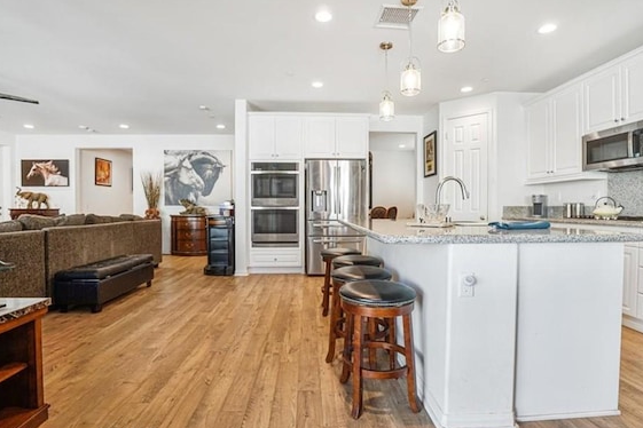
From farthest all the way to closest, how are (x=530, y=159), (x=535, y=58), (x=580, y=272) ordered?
(x=530, y=159) → (x=535, y=58) → (x=580, y=272)

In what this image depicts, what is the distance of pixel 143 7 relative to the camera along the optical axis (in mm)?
2469

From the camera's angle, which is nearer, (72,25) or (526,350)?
(526,350)

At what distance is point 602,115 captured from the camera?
128 inches

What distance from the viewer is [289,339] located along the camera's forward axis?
266 cm

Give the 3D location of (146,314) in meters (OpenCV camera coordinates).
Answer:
(-1.65, 0.94, 3.24)

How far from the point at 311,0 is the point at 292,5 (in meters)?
0.15

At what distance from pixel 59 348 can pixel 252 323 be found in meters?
1.38

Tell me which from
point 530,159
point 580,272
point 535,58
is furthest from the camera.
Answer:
point 530,159

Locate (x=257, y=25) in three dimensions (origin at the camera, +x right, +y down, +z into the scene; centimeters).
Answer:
(-53, -156, 274)

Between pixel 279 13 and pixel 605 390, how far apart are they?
10.2 feet

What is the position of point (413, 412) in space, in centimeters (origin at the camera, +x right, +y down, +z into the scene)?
(46, 100, 174)

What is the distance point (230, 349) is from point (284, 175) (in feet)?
9.52

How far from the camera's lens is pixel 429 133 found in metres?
5.41

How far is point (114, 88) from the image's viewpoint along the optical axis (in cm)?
432

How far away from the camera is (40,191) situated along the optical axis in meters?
7.08

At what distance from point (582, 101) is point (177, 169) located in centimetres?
685

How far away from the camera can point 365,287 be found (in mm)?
1769

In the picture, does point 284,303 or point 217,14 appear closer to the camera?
point 217,14

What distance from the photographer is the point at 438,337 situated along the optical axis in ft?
5.48

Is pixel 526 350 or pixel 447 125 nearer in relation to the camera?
pixel 526 350

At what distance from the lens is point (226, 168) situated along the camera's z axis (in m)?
7.20

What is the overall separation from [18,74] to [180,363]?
3.91 m
